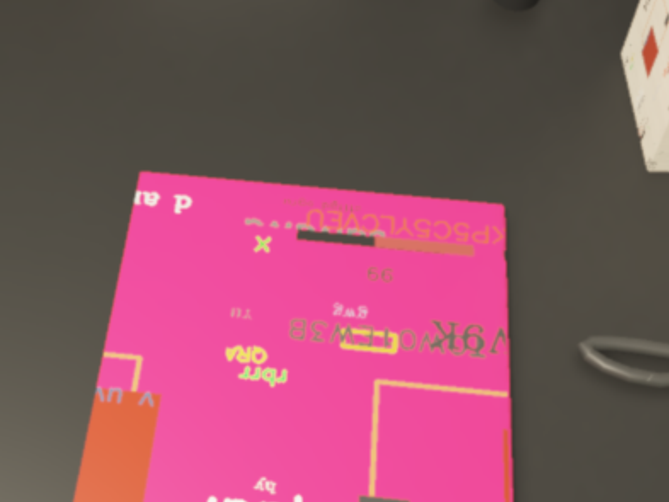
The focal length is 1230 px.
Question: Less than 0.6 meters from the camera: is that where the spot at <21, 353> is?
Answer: yep

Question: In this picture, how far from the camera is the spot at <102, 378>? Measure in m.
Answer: 0.46 meters

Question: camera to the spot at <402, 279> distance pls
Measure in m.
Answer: 0.50 meters

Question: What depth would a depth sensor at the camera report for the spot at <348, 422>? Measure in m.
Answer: 0.46 meters

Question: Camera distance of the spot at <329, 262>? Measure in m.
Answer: 0.50 meters

